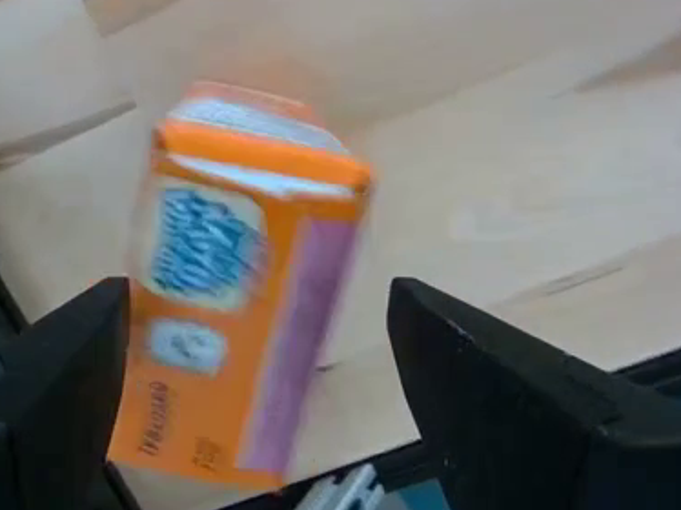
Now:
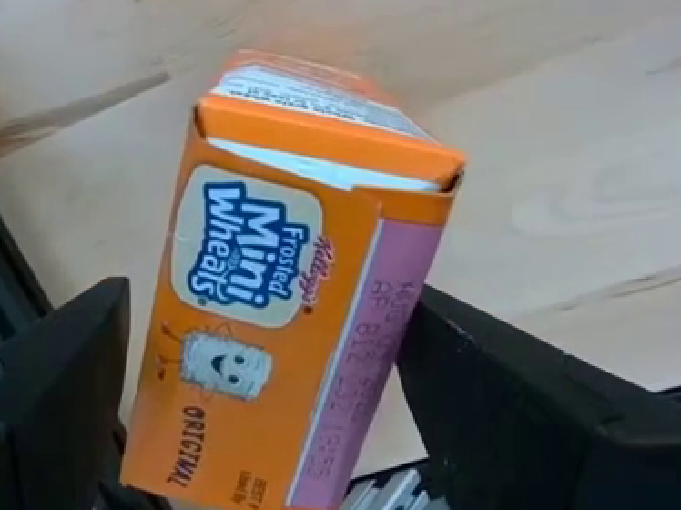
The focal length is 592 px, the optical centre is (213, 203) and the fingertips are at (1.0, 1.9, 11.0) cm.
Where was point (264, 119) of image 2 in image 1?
[213, 137]
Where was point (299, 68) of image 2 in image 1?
[246, 96]
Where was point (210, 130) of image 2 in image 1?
[169, 147]
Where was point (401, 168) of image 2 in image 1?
[323, 176]
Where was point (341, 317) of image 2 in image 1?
[276, 301]
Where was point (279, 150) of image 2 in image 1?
[226, 162]
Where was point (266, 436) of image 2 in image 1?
[220, 406]
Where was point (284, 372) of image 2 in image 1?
[235, 350]
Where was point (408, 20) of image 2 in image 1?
[343, 54]
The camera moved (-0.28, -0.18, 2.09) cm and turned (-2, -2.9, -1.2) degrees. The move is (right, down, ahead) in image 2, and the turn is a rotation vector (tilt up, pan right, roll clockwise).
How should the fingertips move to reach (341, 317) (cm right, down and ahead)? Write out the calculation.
Match in image 1: (276, 301)
Lens distortion: small
Without the rotation = (276, 301) rotated by (2, 2.9, 1.2) degrees = (304, 282)
Disparity in x = 304 − 341 = -37 px
Pixels from centre = 304 − 213 = 91 px
Depth = (focal length × move right − pixels from centre × move ahead) / disparity = (592 × (-0.28) − 91 × 2.09) / (-37) = (-165.76 − 190.19) / (-37) = -355.95 / (-37) = 9.6 cm
Right of the camera = (x − centre x) × depth / focal length = (341 − 213) × 9.6 / 592 = 2.1 cm
Down from the camera = (y − centre y) × depth / focal length = (317 − 203) × 9.6 / 592 = 1.8 cm
Offset = (right, down, depth) − fingertips = (2.1, 1.8, 9.6) − (1.0, 1.9, 11.0) = (1.1, -0.1, -1.4) cm
If I closed now, would that point be between the fingertips? yes
